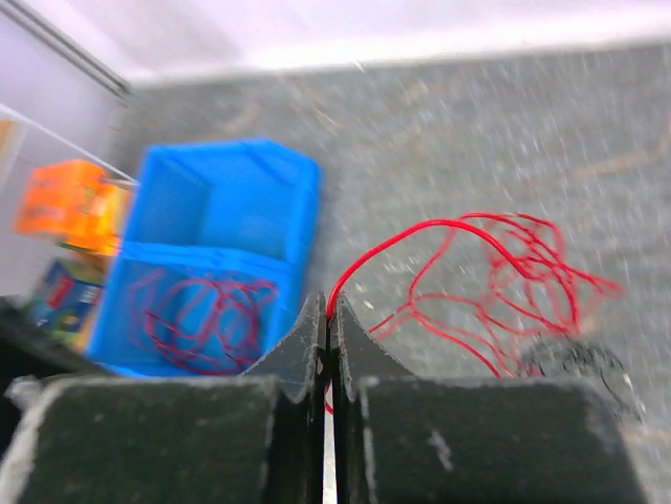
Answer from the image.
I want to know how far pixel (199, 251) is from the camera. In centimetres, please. 48.0 cm
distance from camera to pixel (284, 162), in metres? 0.519 m
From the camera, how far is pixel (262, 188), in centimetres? 61.0 cm
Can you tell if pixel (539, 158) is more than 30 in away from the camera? no
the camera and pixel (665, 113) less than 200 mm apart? no
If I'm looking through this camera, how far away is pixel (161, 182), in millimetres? 583 mm
